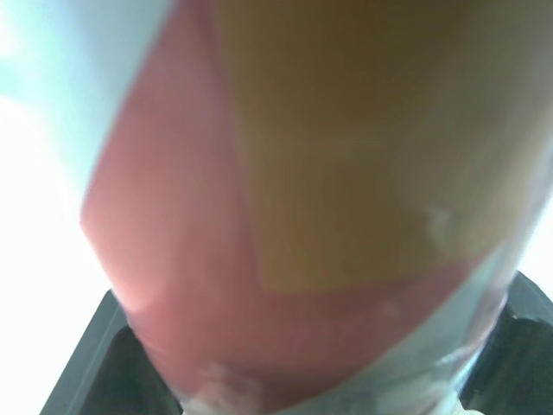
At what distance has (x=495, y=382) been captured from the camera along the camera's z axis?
63 mm

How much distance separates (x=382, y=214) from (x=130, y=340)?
54 millimetres

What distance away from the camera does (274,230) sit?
0.169 feet

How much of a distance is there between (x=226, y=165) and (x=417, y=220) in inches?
1.21

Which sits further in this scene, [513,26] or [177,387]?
[177,387]

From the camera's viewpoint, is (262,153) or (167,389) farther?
(167,389)

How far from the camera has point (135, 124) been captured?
0.174ft

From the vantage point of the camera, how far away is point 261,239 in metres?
0.052

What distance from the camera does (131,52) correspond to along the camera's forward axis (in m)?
0.050

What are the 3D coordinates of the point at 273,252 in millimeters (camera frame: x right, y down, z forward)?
(-1, 7, 53)

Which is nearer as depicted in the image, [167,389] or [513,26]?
[513,26]

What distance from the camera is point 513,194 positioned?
0.074 m

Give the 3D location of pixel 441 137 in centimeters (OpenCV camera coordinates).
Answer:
(2.4, -1.0, 5.0)

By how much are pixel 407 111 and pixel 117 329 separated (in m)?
0.064

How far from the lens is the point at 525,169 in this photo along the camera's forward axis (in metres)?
0.069

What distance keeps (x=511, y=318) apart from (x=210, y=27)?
0.228ft

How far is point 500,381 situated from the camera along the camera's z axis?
62 mm

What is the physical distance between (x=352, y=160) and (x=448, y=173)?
1.7cm

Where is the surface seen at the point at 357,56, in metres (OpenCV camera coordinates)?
(0.010, -0.020, 0.044)

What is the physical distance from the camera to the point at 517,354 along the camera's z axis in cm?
6.0

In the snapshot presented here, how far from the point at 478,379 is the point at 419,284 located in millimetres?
27
